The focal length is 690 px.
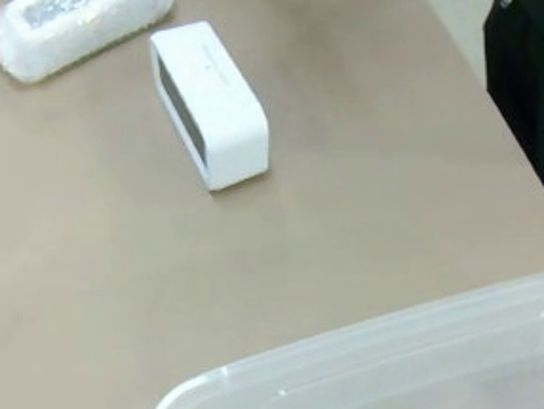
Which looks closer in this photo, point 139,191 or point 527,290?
point 527,290

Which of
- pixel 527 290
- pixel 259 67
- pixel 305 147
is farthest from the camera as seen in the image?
pixel 259 67

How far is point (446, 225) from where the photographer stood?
1.692 ft

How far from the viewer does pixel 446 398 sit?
1.417 feet

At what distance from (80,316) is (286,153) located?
0.207 m

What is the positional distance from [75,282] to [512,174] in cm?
35.5

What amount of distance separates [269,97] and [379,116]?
9.5cm

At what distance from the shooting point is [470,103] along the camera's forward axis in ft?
1.933

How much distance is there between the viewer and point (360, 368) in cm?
37.5

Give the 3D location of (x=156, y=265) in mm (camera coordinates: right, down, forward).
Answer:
(-84, 43, 499)

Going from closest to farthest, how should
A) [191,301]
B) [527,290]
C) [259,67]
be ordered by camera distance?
1. [527,290]
2. [191,301]
3. [259,67]

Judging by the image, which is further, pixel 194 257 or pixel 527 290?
pixel 194 257

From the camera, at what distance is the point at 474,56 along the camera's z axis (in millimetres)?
1911

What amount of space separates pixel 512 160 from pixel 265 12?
0.906 feet

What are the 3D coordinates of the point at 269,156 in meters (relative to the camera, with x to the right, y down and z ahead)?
(-0.002, -0.039, 0.556)

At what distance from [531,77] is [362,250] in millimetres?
374

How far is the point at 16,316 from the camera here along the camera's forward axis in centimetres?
47.7

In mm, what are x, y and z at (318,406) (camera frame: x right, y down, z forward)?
(28, 119, 397)

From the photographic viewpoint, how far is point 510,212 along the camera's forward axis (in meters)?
0.523

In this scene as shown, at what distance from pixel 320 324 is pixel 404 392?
7.8 centimetres

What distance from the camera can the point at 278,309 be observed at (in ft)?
1.565

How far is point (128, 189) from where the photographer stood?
0.540m
